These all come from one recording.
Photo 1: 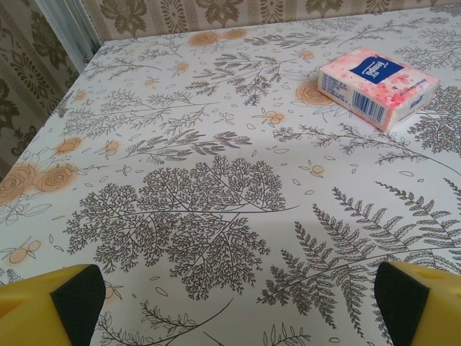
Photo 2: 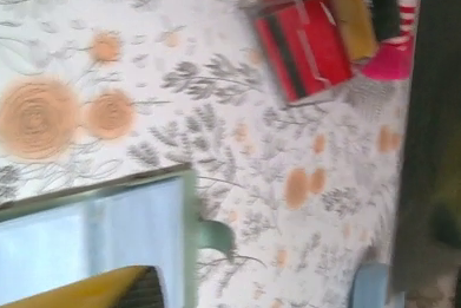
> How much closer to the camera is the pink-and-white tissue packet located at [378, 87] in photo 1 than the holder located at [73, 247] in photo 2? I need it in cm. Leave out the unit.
3.6
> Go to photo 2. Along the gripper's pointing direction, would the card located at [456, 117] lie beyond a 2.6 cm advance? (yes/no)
Yes
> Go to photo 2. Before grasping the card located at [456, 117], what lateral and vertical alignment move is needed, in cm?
4.2 to the right, then 1.5 up
